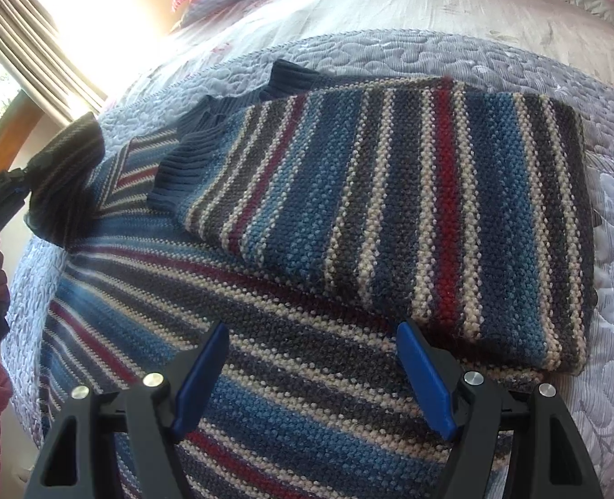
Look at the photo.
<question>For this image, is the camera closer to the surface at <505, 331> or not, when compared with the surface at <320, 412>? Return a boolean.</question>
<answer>true</answer>
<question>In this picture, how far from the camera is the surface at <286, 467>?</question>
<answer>roughly 109 mm</answer>
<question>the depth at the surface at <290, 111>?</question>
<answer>roughly 205 mm</answer>
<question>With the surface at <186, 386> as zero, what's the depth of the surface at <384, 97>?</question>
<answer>roughly 100 mm</answer>
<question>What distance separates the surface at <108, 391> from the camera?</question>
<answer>roughly 171 mm</answer>
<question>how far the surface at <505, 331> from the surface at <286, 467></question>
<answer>roughly 123 mm</answer>
